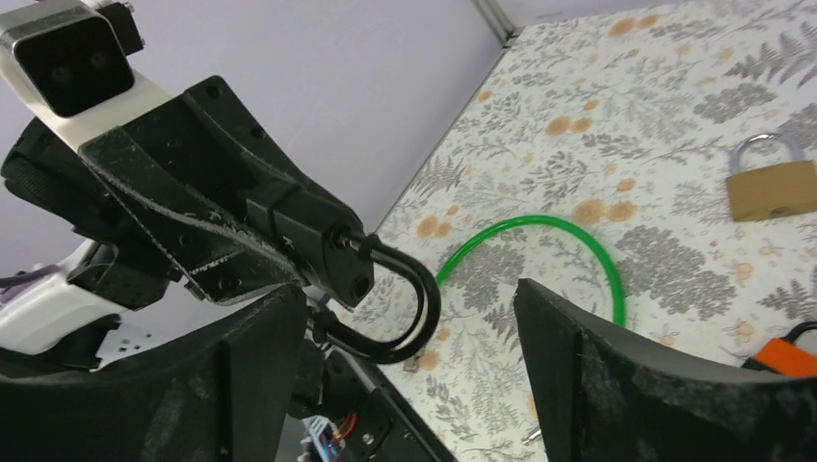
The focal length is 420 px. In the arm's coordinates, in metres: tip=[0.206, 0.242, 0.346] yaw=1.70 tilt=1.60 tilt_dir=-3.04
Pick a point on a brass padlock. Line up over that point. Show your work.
Brass padlock: pixel (771, 183)
Going straight down, the gripper lands at: (440, 307)
Error right in the picture ≈ 0.174 m
Error up in the picture ≈ 0.213 m
Picture right, in the arm's axes = (cos(yaw), sin(yaw)) = (cos(1.70), sin(1.70)) = (-0.129, 0.992)
Picture up, in the arm's axes = (-sin(yaw), cos(yaw)) = (-0.992, -0.129)
Move = error right × picture right + error up × picture up = 0.174 × (-0.129, 0.992) + 0.213 × (-0.992, -0.129) = (-0.234, 0.145) m
New position = tip + move = (0.206, 0.242) + (-0.234, 0.145) = (-0.028, 0.387) m
Distance to move = √((-0.234)² + 0.145²) = 0.275 m
Lined up before the move (within 0.02 m)? 0.275 ≥ 0.02, so no
